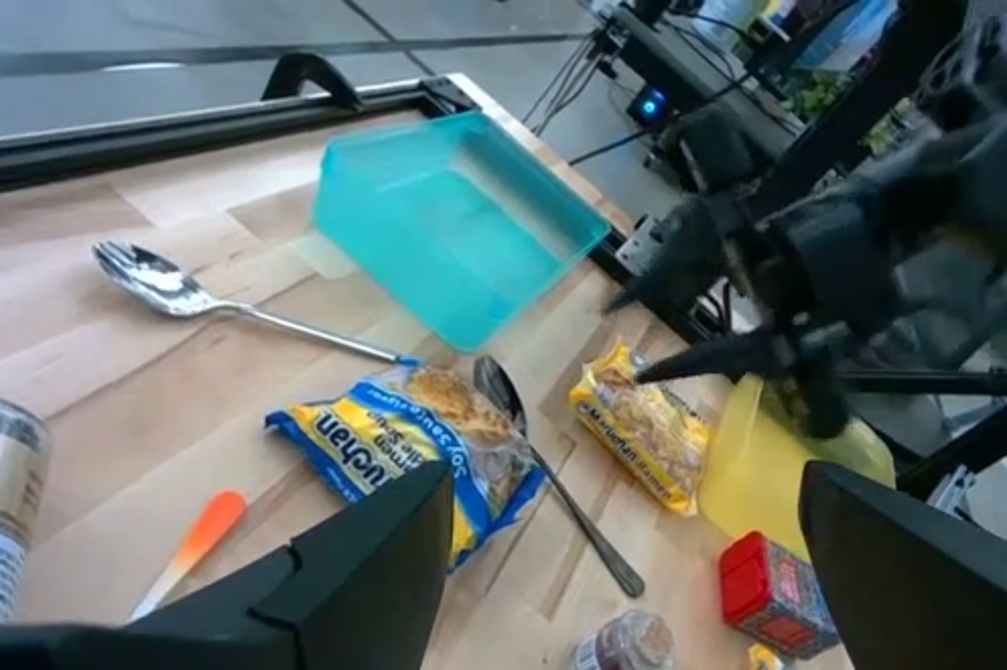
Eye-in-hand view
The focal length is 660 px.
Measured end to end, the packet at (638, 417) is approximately 0.132m.
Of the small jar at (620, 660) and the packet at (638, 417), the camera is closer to the small jar.
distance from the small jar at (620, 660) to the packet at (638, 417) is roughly 0.213m
